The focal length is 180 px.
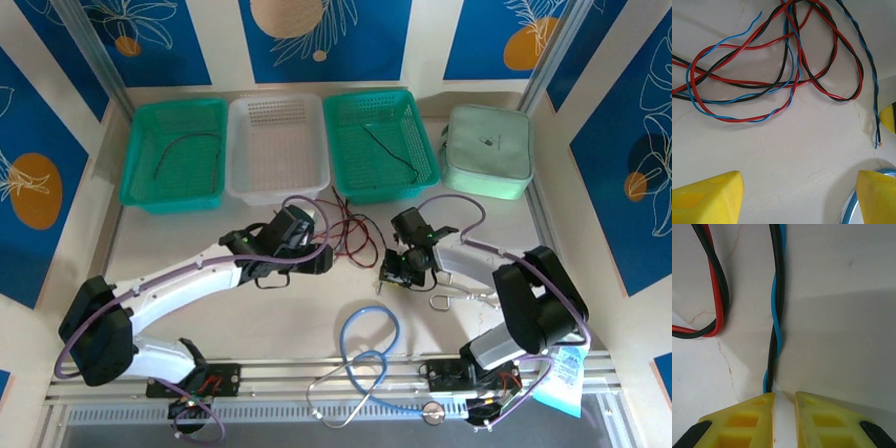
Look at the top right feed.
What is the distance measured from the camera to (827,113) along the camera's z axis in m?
0.226

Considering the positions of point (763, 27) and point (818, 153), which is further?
point (818, 153)

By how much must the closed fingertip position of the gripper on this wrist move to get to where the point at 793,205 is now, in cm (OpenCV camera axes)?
(0.3, 7.2, 11.5)

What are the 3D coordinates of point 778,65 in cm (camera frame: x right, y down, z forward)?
(-0.7, -5.4, 21.3)

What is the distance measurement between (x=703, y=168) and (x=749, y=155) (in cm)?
4.6

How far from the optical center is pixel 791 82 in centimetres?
21.4

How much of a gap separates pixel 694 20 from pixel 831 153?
21.0 centimetres

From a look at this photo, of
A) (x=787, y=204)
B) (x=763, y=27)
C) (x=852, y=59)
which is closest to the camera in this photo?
(x=763, y=27)

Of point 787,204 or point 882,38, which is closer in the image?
point 787,204

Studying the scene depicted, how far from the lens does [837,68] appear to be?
23.3cm

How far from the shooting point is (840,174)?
225 millimetres

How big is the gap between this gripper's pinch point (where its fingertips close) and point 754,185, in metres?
0.120

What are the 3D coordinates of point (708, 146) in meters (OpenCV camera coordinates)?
(-0.076, 0.034, 0.189)

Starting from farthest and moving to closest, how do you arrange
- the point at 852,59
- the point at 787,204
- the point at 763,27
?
the point at 852,59, the point at 787,204, the point at 763,27

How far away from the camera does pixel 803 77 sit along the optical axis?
219 millimetres

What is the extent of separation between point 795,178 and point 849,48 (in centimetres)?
17.5

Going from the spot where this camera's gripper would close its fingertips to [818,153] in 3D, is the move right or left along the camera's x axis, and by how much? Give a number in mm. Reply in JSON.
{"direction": "right", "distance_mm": 33}

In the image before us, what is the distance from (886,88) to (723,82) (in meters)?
0.217

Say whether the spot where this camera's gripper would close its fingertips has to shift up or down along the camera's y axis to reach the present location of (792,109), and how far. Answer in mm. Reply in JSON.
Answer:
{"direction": "up", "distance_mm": 37}

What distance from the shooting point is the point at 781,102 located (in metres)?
0.211

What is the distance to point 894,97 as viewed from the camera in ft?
0.839

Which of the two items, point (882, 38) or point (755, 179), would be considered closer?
point (755, 179)

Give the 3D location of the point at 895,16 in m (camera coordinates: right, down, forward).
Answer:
(0.169, -0.146, 0.266)

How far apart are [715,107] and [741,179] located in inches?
4.52

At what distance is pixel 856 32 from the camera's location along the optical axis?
24.5 centimetres

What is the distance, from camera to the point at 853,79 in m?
0.239
